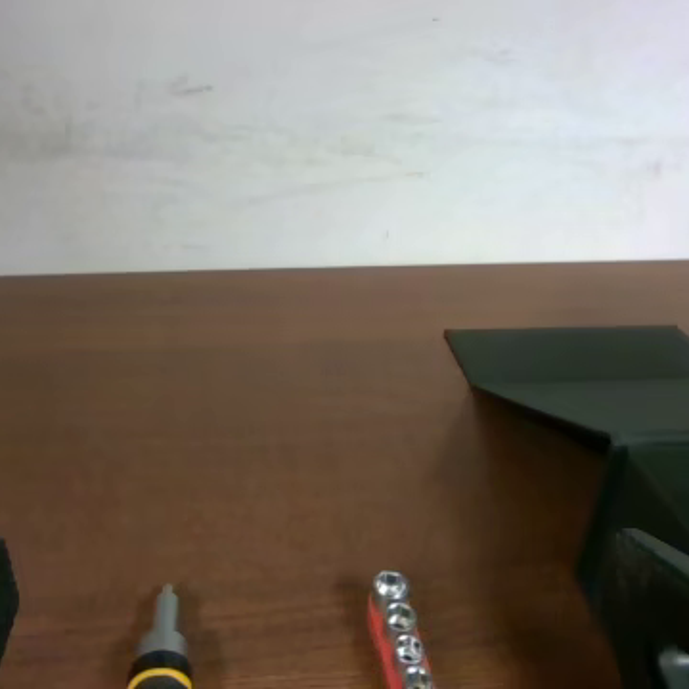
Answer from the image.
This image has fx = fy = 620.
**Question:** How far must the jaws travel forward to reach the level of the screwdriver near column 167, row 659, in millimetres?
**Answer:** 91 mm.

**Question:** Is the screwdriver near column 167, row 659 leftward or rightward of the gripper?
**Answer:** Left.

